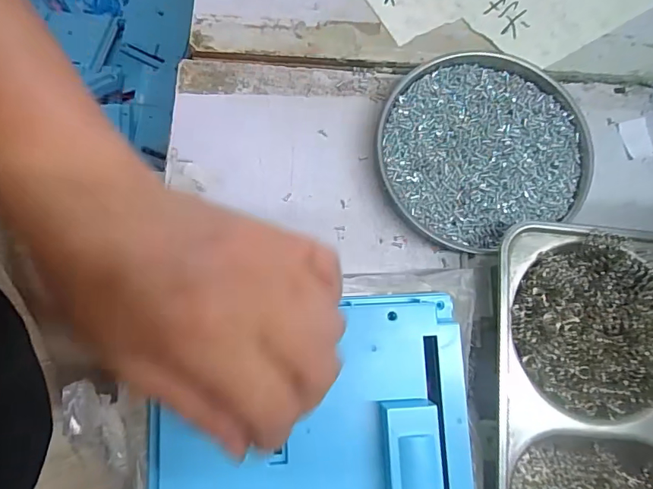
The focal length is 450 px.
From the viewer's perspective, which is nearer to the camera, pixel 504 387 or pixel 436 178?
pixel 504 387

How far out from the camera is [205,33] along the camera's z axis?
0.32 m

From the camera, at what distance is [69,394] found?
234 mm

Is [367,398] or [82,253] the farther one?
[367,398]

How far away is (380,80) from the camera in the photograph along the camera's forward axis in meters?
0.33

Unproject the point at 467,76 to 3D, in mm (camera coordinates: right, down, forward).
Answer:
(97, -116, 311)

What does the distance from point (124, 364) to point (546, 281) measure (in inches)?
8.70

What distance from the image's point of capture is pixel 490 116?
308 mm

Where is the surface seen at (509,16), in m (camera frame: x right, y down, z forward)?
(0.132, -0.165, 0.327)

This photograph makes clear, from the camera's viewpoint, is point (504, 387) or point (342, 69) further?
point (342, 69)

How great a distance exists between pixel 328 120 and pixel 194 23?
11.7cm

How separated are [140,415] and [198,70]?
230mm

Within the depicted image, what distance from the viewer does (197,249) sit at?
0.15 metres

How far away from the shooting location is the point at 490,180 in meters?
0.30

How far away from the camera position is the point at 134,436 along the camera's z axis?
23.4cm

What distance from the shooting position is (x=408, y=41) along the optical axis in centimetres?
32.0

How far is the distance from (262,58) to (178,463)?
0.26 meters

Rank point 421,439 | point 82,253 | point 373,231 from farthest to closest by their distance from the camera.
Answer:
point 373,231, point 421,439, point 82,253

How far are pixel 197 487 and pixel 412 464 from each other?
101mm

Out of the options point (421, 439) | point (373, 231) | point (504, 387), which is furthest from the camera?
point (373, 231)

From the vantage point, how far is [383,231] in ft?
0.99

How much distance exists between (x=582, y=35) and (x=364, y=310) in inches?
10.52

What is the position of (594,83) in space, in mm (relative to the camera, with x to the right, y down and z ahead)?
(194, -117, 327)
